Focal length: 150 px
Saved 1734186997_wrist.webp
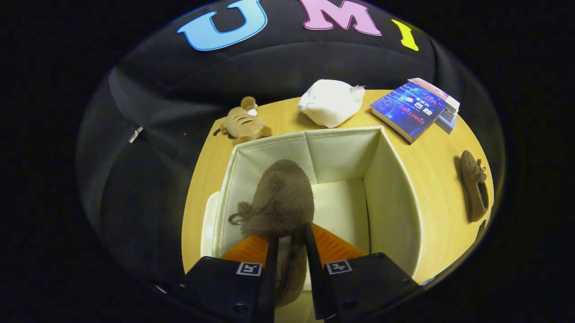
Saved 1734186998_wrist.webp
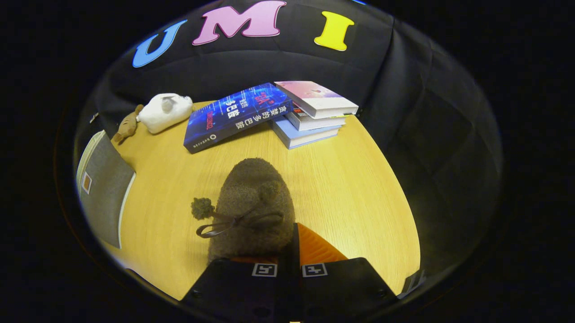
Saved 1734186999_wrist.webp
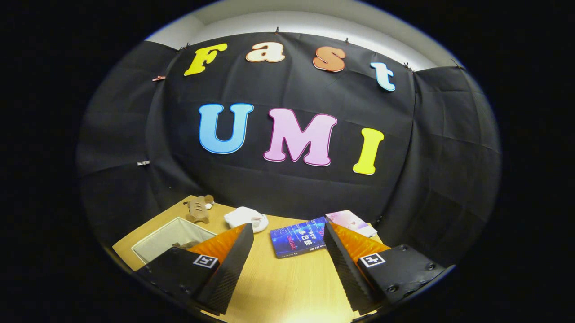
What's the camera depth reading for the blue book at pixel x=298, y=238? The image puts the blue book at pixel x=298, y=238 at a depth of 0.513 meters.
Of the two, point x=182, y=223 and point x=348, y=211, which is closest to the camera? For point x=182, y=223 versus point x=348, y=211, closer to the camera is point x=182, y=223.
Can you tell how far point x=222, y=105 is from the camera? In this image, the depth of point x=222, y=105 is roughly 0.687 meters.
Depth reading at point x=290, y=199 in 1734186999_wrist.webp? Point x=290, y=199 in 1734186999_wrist.webp is at a depth of 0.834 meters.
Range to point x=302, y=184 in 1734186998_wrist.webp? The z-distance from the camera to point x=302, y=184 in 1734186998_wrist.webp is 0.278 meters.
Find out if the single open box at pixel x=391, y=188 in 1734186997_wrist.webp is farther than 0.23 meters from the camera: No
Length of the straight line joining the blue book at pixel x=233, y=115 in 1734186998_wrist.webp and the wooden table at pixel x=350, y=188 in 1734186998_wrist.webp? The real-world distance between the blue book at pixel x=233, y=115 in 1734186998_wrist.webp and the wooden table at pixel x=350, y=188 in 1734186998_wrist.webp is approximately 0.307 meters.
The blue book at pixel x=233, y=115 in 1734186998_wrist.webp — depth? The blue book at pixel x=233, y=115 in 1734186998_wrist.webp sits 0.291 meters from the camera.
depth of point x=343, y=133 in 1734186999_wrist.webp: The camera is separated from point x=343, y=133 in 1734186999_wrist.webp by 0.752 meters.
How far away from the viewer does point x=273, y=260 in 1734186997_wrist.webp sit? The distance between the camera and point x=273, y=260 in 1734186997_wrist.webp comes out to 0.079 meters.
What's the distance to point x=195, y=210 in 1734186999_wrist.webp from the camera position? Point x=195, y=210 in 1734186999_wrist.webp lies at roughly 0.571 meters from the camera.
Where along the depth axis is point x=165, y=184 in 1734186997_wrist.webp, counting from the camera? The estimated depth of point x=165, y=184 in 1734186997_wrist.webp from the camera is 0.547 meters.
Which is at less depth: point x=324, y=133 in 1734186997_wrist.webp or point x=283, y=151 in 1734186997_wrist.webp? Of point x=324, y=133 in 1734186997_wrist.webp and point x=283, y=151 in 1734186997_wrist.webp, the lower depth value goes to point x=324, y=133 in 1734186997_wrist.webp.
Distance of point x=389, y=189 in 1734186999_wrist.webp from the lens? In camera coordinates, point x=389, y=189 in 1734186999_wrist.webp has a depth of 0.870 meters.
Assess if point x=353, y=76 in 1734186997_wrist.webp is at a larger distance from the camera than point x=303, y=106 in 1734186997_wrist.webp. Yes
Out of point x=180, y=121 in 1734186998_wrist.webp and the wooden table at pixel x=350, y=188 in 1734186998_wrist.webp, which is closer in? Comparing how far point x=180, y=121 in 1734186998_wrist.webp and the wooden table at pixel x=350, y=188 in 1734186998_wrist.webp are from the camera, the nearer is the wooden table at pixel x=350, y=188 in 1734186998_wrist.webp.
